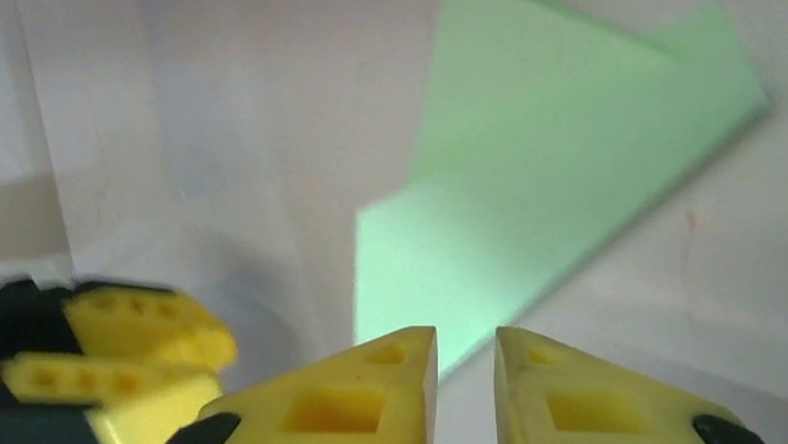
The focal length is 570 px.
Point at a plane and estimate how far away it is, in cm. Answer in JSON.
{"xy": [562, 166], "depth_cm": 14.2}
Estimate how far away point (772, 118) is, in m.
0.11
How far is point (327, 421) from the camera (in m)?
0.07
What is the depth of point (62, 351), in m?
0.21
